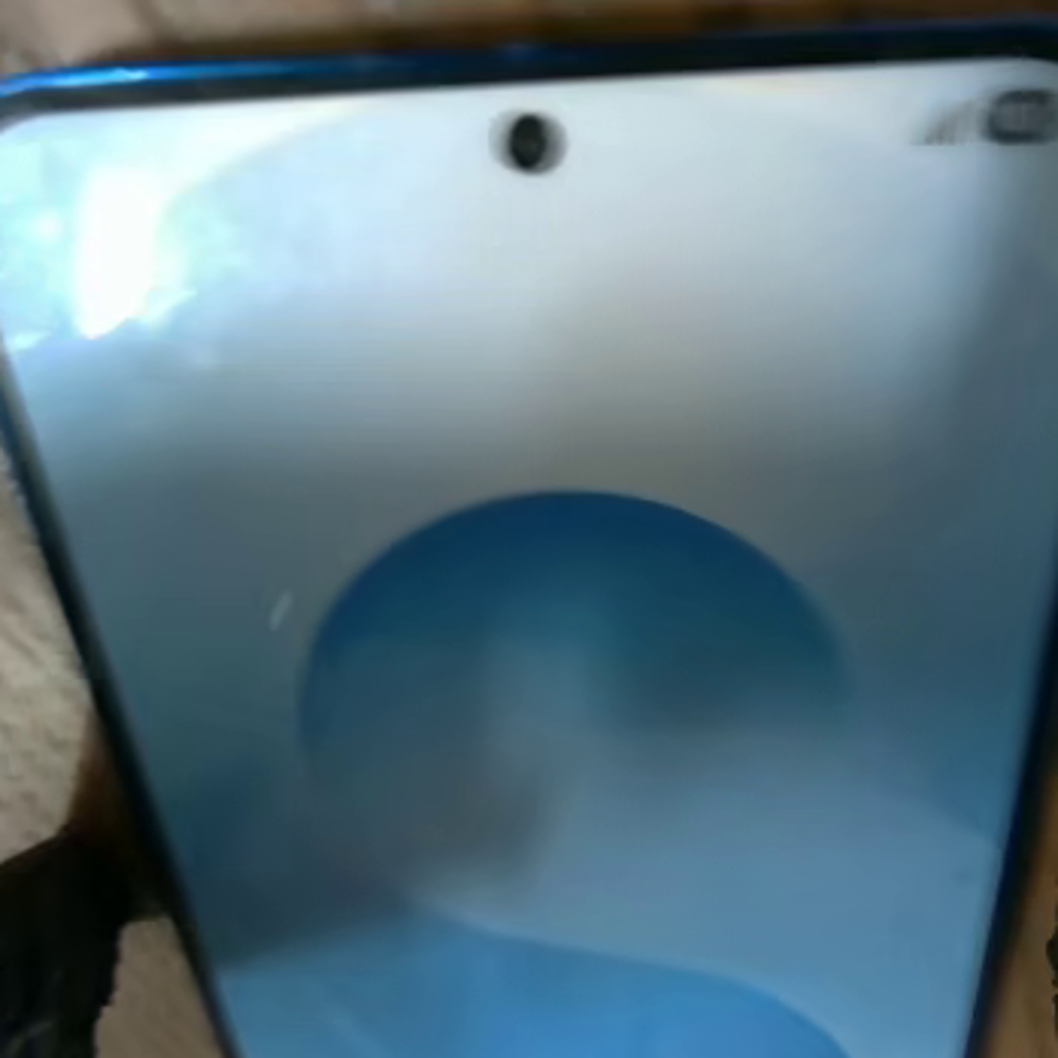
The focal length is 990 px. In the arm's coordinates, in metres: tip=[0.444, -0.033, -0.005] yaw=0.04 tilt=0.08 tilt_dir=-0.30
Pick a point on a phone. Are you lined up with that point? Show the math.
Phone: at (556, 368)
Going straight down, the gripper lands at: (582, 895)
Offset right in the image ≈ -0.002 m
Offset up in the image ≈ 0.053 m
Image right, in the arm's axes = (cos(yaw), sin(yaw)) = (cos(0.04), sin(0.04)) = (0.999, 0.040)
Image up, in the arm's axes = (-sin(yaw), cos(yaw)) = (-0.040, 0.999)
Move = offset right * image right + offset up * image up = -0.002 * (0.999, 0.040) + 0.053 * (-0.040, 0.999) = (-0.004, 0.053) m
Target = tip + move = (0.444, -0.033) + (-0.004, 0.053) = (0.440, 0.020) m
Distance to move = sqrt((-0.004)^2 + 0.053^2) = 0.053 m
Lined up (within 0.02 m)? 0.053 >= 0.02, so no
